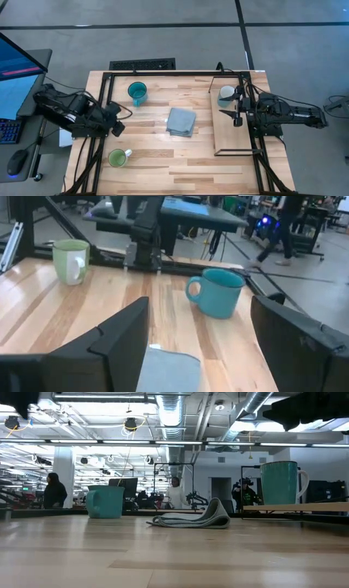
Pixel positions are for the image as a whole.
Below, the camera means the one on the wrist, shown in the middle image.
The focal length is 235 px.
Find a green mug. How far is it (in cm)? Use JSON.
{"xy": [71, 262], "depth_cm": 57.3}
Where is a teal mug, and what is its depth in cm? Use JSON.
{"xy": [215, 292], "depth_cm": 56.3}
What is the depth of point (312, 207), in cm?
432.0
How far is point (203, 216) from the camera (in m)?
1.130
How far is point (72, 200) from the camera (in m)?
4.485
